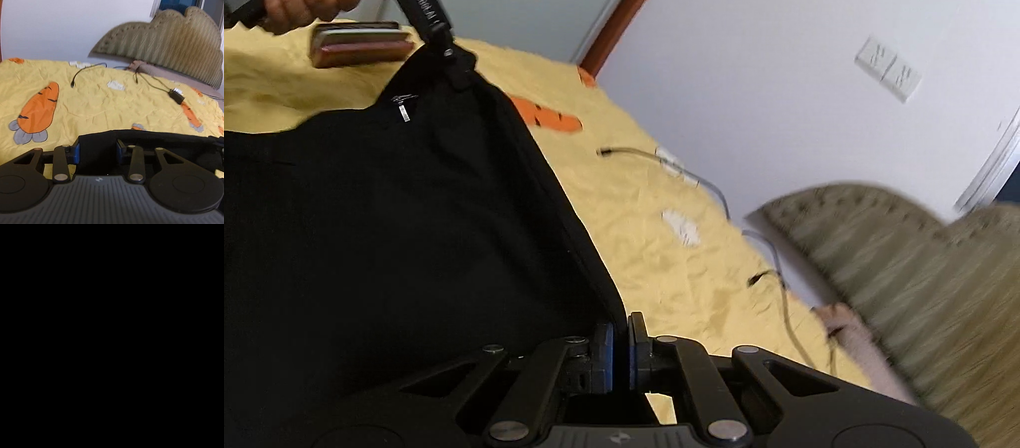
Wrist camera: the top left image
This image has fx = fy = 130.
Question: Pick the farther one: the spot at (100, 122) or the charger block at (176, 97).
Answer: charger block at (176, 97)

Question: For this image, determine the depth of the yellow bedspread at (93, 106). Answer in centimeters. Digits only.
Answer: 36.1

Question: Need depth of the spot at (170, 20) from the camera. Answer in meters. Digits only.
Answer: 0.782

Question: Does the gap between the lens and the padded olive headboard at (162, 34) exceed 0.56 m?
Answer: Yes

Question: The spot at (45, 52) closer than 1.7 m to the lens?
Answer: Yes

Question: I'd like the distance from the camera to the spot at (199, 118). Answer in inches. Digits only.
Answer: 20.1

